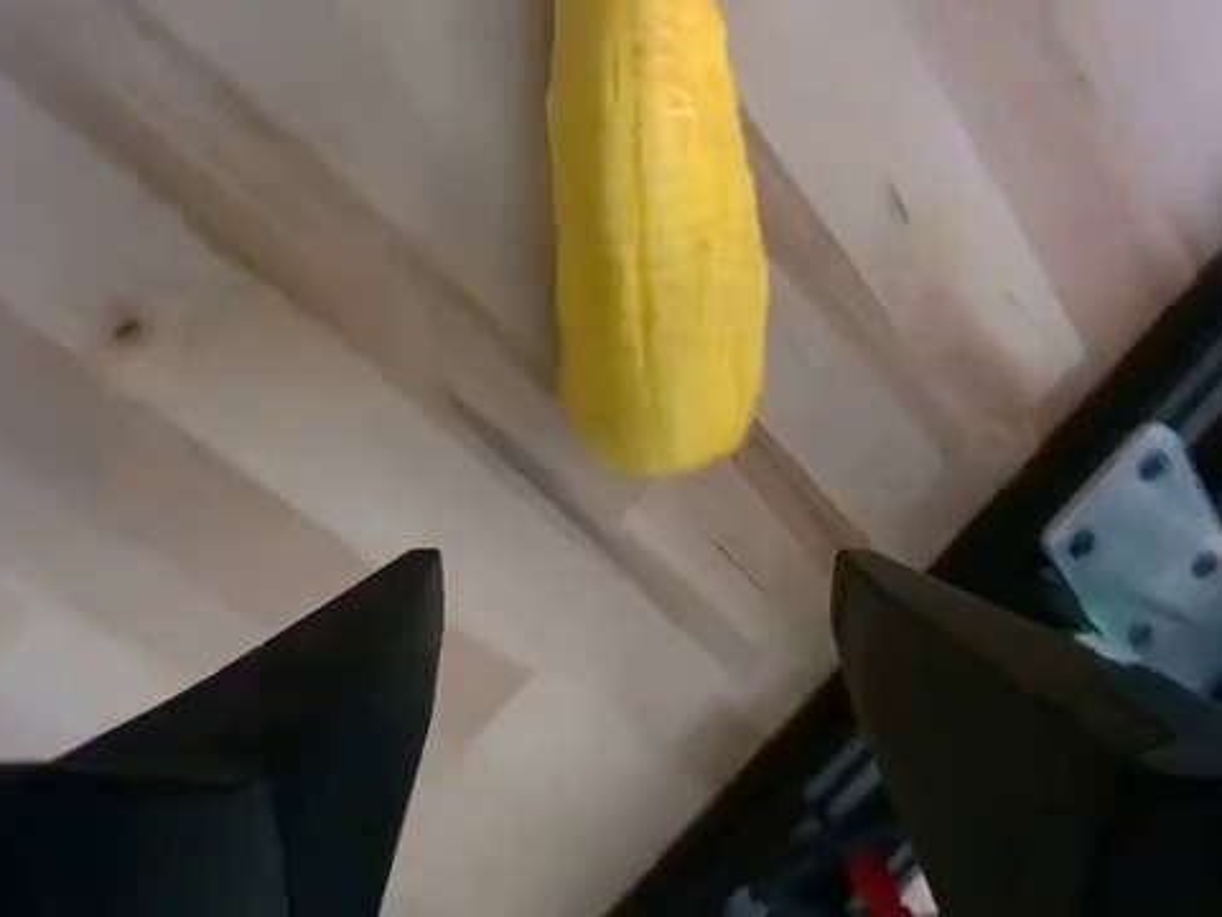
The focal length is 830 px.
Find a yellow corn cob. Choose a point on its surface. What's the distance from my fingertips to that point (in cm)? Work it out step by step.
Where the fingertips would meet: pixel (661, 594), depth ≈ 10.9 cm
Yellow corn cob: pixel (663, 258), depth ≈ 15.4 cm
Ahead = object depth - fingertip depth = 15.4 - 10.9 = 4.5 cm
Right of the fingertips ≈ 0.5 cm
Down from the fingertips ≈ -5.5 cm
Total distance = √(ahead² + right² + down²) = √(4.5² + 0.5² + (-5.5)²) = 7.1 cm
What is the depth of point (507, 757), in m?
0.221
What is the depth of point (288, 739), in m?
0.060
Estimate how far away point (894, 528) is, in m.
0.241
